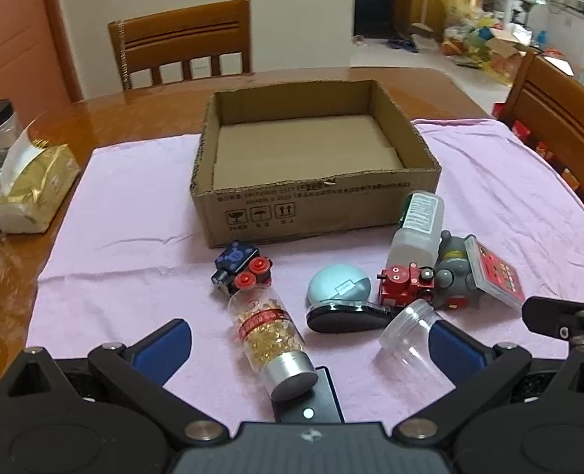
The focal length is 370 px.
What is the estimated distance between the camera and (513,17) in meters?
3.097

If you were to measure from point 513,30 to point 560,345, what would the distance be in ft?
12.522

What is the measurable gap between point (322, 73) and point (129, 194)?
0.480 m

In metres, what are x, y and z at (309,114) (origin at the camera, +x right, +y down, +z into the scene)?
(0.026, -0.189, 0.541)

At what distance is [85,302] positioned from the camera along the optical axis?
1.099ft

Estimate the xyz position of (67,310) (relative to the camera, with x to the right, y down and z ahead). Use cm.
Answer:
(-23.8, 7.7, 32.8)

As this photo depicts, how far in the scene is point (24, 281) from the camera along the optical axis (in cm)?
35.5

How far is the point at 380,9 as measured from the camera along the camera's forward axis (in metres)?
3.487

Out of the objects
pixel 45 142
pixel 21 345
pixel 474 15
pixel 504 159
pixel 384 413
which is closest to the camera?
pixel 384 413

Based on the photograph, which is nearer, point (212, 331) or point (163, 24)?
point (212, 331)

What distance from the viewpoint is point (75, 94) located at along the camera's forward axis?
1.924 meters

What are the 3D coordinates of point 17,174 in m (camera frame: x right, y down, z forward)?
(-0.380, -0.086, 0.391)

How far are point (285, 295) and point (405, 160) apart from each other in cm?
23.5

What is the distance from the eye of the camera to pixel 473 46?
2.856 m

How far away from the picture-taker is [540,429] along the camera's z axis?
0.049 metres

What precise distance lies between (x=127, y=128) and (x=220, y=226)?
36.1 centimetres

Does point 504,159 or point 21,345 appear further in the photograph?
point 504,159

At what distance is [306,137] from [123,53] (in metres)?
0.651

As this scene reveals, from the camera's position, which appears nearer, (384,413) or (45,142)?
(384,413)

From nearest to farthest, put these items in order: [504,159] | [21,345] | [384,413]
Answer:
[384,413] < [21,345] < [504,159]

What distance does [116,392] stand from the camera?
0.244ft

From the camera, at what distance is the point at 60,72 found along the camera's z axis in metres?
1.750

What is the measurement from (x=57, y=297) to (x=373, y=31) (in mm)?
4032
